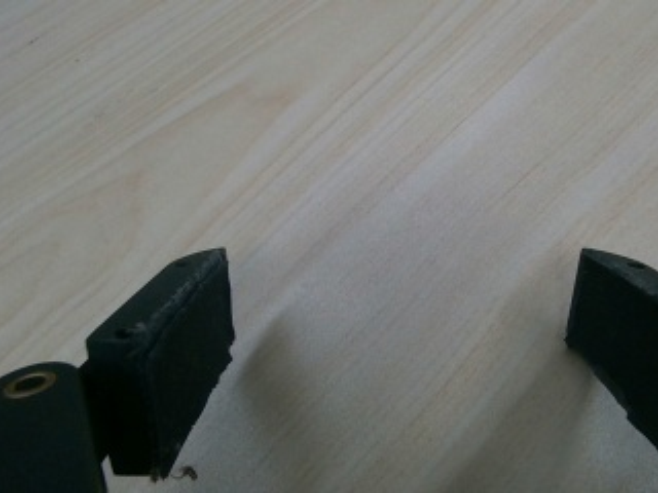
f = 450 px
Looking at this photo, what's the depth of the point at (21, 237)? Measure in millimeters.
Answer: approx. 144 mm
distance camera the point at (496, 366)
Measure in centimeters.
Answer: approx. 10.1 cm
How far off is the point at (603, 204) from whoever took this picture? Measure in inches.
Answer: approx. 4.5 in
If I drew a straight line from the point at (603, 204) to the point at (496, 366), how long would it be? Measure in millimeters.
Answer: approx. 53 mm
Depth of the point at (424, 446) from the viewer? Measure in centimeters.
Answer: approx. 9.7 cm
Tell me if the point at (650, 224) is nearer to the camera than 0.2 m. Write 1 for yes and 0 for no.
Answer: 1
